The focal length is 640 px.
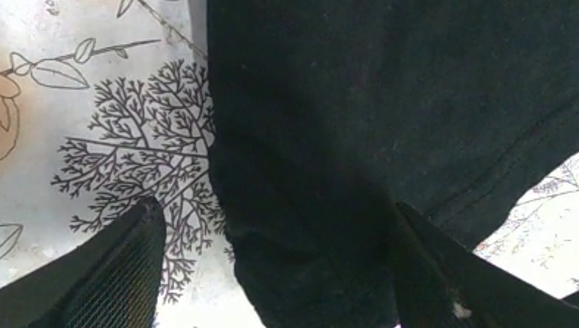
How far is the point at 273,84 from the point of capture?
0.496ft

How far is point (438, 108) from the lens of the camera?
18.0cm

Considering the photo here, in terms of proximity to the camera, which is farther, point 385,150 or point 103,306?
point 385,150

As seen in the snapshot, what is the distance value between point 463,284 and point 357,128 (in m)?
0.07

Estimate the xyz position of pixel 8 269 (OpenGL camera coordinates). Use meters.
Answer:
(-0.062, -0.023, -0.140)

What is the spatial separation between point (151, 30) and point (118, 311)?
0.205ft

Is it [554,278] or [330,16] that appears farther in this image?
[554,278]

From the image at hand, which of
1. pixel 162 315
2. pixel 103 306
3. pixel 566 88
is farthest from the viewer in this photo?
pixel 566 88

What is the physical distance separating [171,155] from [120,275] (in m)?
0.04

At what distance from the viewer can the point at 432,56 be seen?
0.571 ft

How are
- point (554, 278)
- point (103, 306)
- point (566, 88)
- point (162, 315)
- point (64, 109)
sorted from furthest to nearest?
point (554, 278)
point (566, 88)
point (162, 315)
point (64, 109)
point (103, 306)

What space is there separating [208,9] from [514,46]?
0.315 feet

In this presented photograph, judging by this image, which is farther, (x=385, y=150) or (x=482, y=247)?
(x=482, y=247)

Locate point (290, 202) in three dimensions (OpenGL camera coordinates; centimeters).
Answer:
(0.0, -1.0, -16.3)

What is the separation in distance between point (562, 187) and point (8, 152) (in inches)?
7.06

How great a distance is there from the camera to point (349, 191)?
0.546 feet

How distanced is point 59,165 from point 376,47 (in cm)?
8.3

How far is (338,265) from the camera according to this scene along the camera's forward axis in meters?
0.17

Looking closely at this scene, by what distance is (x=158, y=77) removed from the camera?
0.14 meters

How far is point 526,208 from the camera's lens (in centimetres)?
21.7

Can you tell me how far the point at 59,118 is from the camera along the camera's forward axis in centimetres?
13.6

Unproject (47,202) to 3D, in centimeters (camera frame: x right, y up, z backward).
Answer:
(-5.4, -0.8, -14.0)

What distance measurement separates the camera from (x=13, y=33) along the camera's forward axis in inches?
5.00
